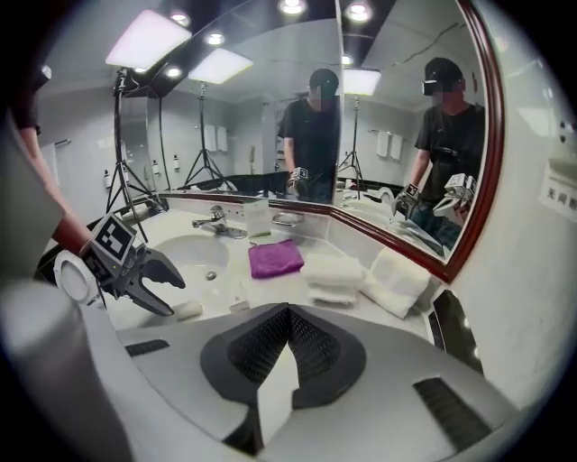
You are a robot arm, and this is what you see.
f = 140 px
Prompt: Give me the range from the camera to pixel (398, 165). I need it in mm. Reply in plain English.
Response: It's about 1608 millimeters away.

Prompt: Depth of pixel (215, 147) from the viewer, in mm? Reply in plain English.
Response: About 1601 millimeters from the camera.

Prompt: Seen from the camera, which is farther off, pixel (251, 156) or pixel (367, 228)? Reply in plain English.
Response: I'd go with pixel (251, 156).

Prompt: Find the distance between pixel (350, 281) and the camera. I need it in mm. Reply in plain English.
Response: That's 256 millimeters.

